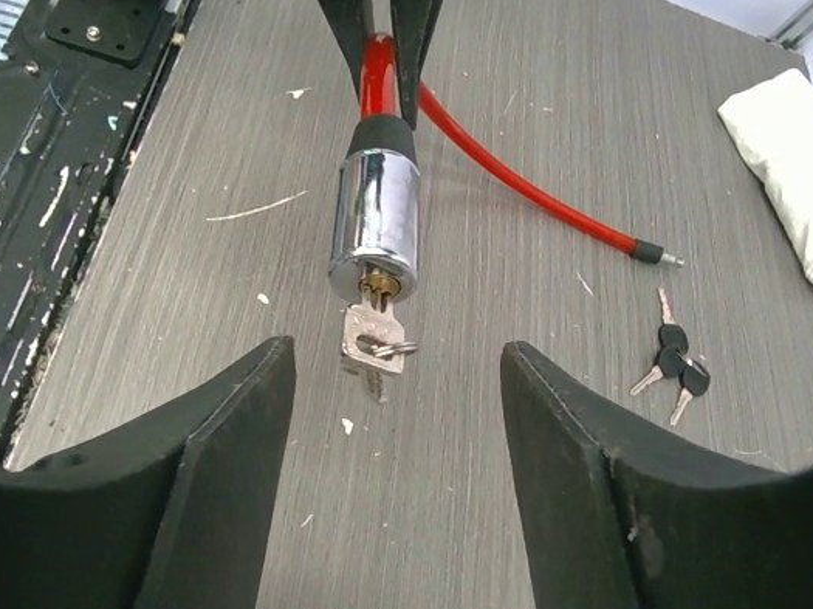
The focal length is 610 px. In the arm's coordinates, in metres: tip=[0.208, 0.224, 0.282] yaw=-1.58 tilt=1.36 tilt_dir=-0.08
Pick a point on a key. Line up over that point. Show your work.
Key: at (669, 361)
Where the gripper would land: (381, 367)
Error right in the image: about 0.324 m
Error up in the image: about 0.117 m
Image right, in the arm's axes = (cos(yaw), sin(yaw)) = (cos(-1.58), sin(-1.58)) = (-0.009, -1.000)
Image up, in the arm's axes = (-sin(yaw), cos(yaw)) = (1.000, -0.009)
Move = error right * image right + error up * image up = 0.324 * (-0.009, -1.000) + 0.117 * (1.000, -0.009) = (0.114, -0.325) m
New position = tip + move = (0.208, 0.224) + (0.114, -0.325) = (0.322, -0.101) m
Distance to move = sqrt(0.114^2 + (-0.325)^2) = 0.344 m
Lined up before the move (within 0.02 m)? 0.344 >= 0.02, so no
